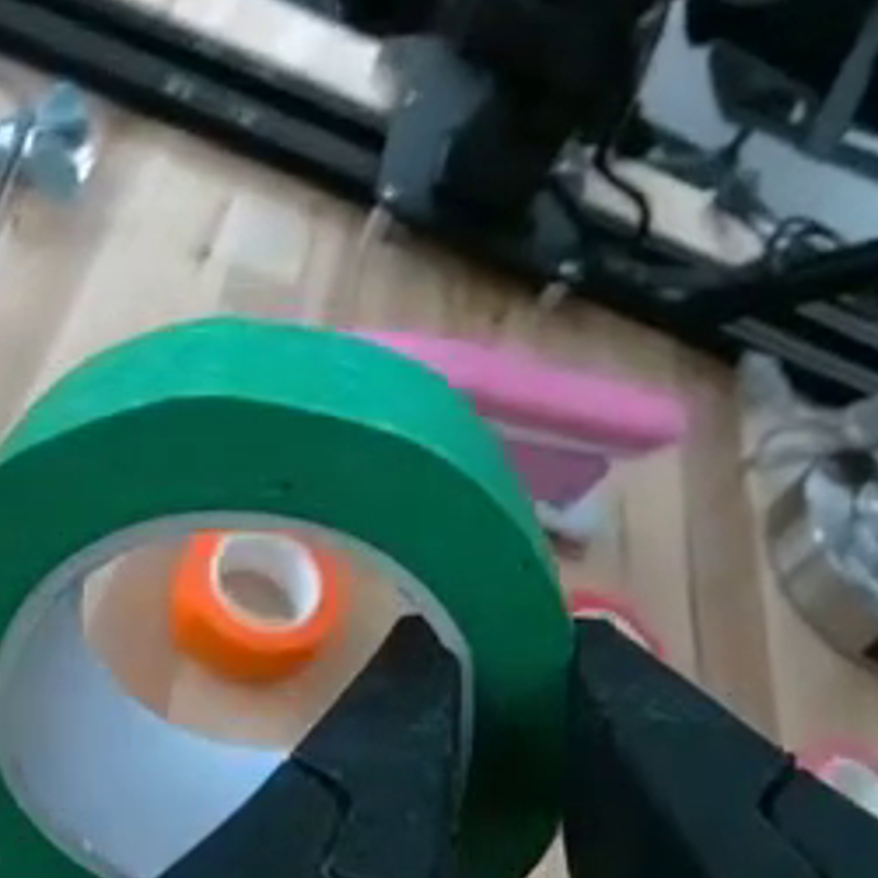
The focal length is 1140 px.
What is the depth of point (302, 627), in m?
0.413
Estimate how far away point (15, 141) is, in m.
0.539
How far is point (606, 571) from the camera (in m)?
0.532
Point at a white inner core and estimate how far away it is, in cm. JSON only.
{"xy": [264, 561], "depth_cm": 42.4}
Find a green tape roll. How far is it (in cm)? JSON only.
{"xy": [239, 421], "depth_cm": 8.7}
